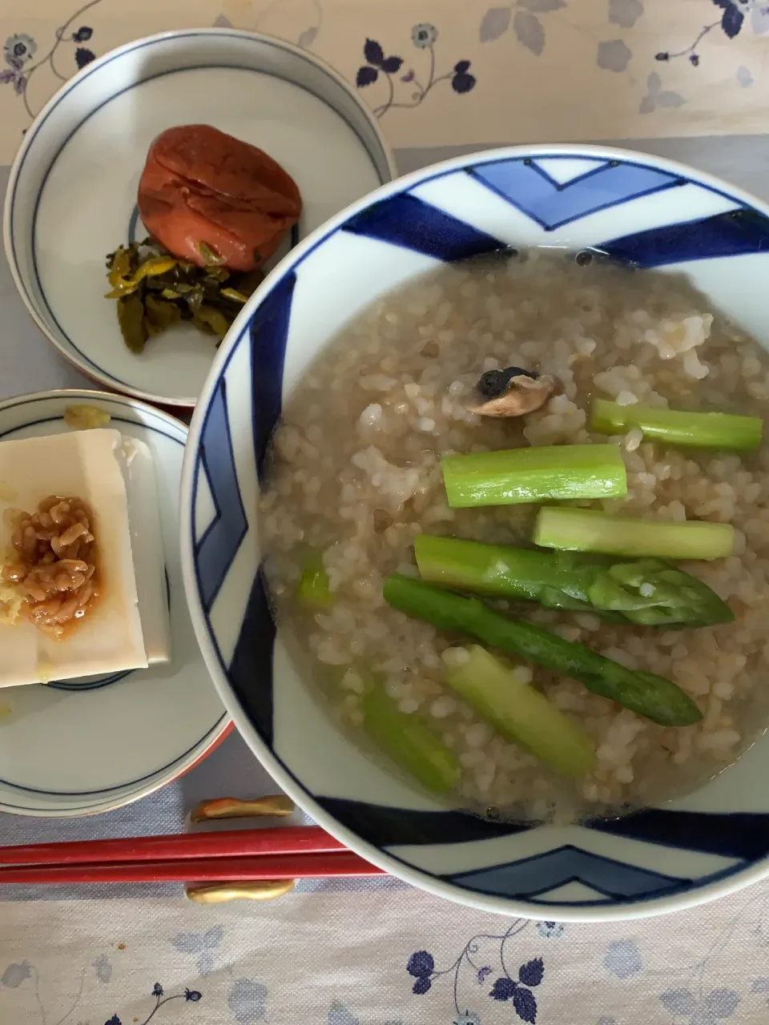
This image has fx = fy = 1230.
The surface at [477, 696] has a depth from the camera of 294 millimeters.
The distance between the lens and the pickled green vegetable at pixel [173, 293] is 362 millimeters.
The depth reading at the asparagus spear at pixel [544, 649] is 293 millimeters.
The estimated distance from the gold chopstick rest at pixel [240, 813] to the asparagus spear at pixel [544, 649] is 101 millimeters.
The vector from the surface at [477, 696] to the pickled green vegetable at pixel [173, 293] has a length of 153 millimeters.
